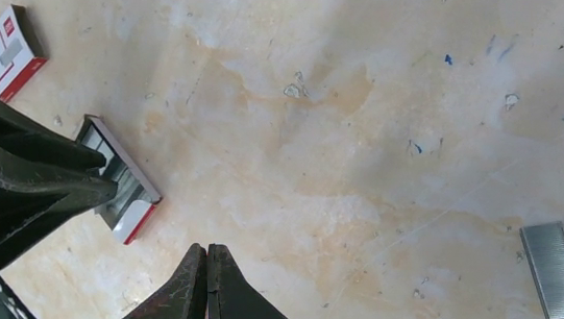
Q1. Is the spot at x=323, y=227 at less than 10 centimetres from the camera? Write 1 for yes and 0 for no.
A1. 0

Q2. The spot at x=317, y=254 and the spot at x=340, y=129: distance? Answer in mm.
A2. My estimate is 59 millimetres.

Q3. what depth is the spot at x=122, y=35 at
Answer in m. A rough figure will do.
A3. About 0.25 metres.

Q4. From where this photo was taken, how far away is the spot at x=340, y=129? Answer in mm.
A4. 200 millimetres or so.

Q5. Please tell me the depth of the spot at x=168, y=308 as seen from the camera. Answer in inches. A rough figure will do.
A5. It's 3 inches away.

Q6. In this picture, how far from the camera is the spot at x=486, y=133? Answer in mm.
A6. I'd say 176 millimetres.

